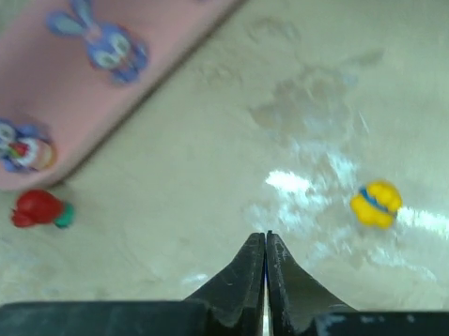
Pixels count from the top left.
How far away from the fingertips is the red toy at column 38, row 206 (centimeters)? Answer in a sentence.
The gap between the jaw tips and the red toy at column 38, row 206 is about 25.5 cm.
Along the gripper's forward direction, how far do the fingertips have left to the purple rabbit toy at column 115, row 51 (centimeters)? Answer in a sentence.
The approach depth from the fingertips to the purple rabbit toy at column 115, row 51 is about 18.6 cm.
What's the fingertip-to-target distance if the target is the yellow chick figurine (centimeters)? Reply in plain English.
Distance from the fingertips to the yellow chick figurine: 10.5 cm.
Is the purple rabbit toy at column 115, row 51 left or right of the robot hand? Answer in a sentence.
Relative to my fingers, the purple rabbit toy at column 115, row 51 is on my left.
